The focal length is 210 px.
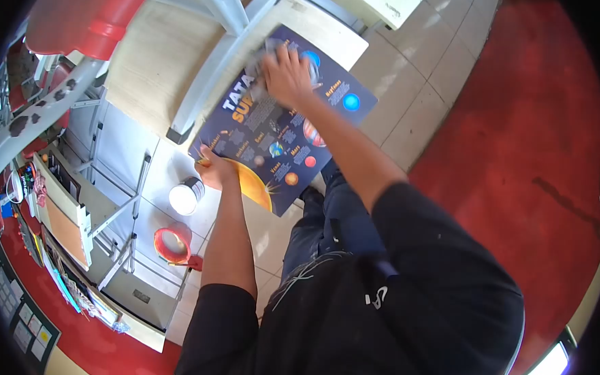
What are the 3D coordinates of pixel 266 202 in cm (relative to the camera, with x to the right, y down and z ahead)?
(-8.8, 3.8, 53.8)

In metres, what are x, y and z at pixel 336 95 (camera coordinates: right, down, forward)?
(0.087, -0.215, 0.453)

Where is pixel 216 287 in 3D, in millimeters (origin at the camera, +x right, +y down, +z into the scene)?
(-125, 150, 270)

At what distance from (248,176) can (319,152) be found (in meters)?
0.185

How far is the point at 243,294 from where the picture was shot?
278mm

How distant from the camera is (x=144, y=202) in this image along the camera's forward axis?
3.993ft

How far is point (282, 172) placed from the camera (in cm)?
51.5

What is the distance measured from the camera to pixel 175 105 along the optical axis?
43.6 cm

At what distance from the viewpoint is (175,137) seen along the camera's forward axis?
0.415m

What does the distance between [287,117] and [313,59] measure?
15.1 centimetres

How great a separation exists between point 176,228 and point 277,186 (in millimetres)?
1065

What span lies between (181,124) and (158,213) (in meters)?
1.165

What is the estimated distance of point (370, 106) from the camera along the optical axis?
0.465 metres

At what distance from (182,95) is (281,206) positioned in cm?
39.5

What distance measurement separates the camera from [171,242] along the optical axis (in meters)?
1.206

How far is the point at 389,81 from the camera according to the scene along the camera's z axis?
97.19 inches

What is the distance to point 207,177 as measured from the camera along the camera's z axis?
18.55 inches

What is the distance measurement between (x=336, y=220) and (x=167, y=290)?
1.762 meters
